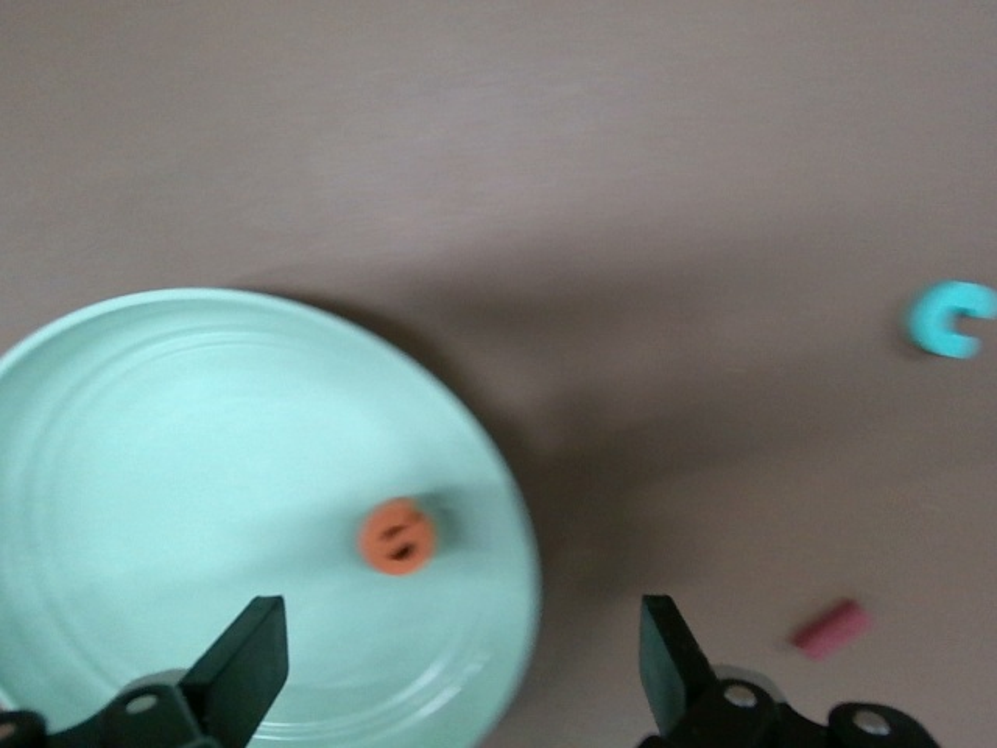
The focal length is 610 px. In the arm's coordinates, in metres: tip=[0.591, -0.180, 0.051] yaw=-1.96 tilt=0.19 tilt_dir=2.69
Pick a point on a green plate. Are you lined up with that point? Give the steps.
Green plate: pixel (203, 440)
Where the gripper would land: (474, 530)
Gap right in the picture ≈ -0.093 m
Gap up in the picture ≈ 0.031 m
Picture right, in the arm's axes = (cos(yaw), sin(yaw)) = (cos(-1.96), sin(-1.96)) = (-0.379, -0.925)
Picture up, in the arm's axes = (-sin(yaw), cos(yaw)) = (0.925, -0.379)
Move = gap right × picture right + gap up × picture up = -0.093 × (-0.379, -0.925) + 0.031 × (0.925, -0.379) = (0.064, 0.074) m
Target = tip + move = (0.591, -0.180) + (0.064, 0.074) = (0.655, -0.106) m
Distance to move = √(0.064² + 0.074²) = 0.098 m
Lined up (within 0.02 m)? 0.098 ≥ 0.02, so no
